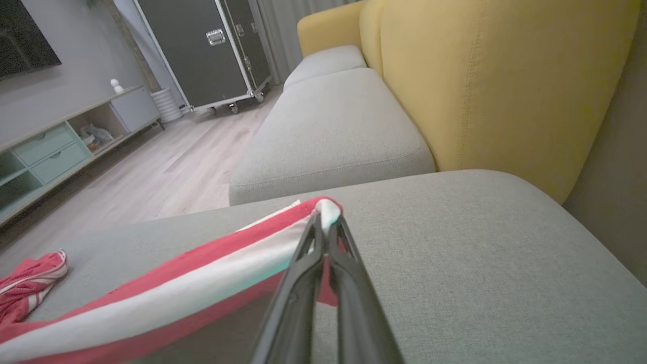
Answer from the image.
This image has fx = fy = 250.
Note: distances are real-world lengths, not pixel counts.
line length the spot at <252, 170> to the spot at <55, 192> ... 2.43 metres
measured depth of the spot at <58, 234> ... 1.39 metres
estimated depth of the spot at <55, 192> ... 1.99 metres
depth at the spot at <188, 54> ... 2.24 metres
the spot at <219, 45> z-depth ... 2.20 metres
